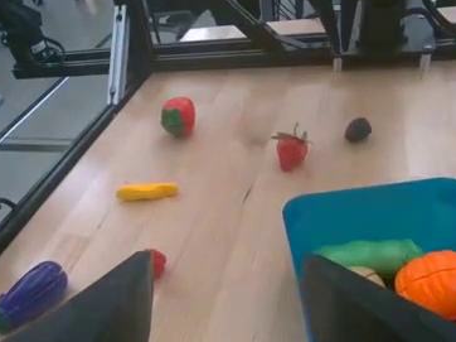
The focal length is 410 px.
### If the items were numbered upward starting from the bottom of the picture, which of the small red tomato at pixel (x=178, y=120) or the orange pumpkin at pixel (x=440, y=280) gets the larger number?
the small red tomato

### From the camera's view, if a tape measure were pulled out from the orange pumpkin to reach the gripper, which way would it extend, left or right?
left

### If the image is covered over from the bottom upward, is the small red tomato at pixel (x=178, y=120) hidden before the orange pumpkin?
no

### If a sideways scanning beam hits the small red tomato at pixel (x=178, y=120) after the orange pumpkin, is it travelling toward the right or left?
left

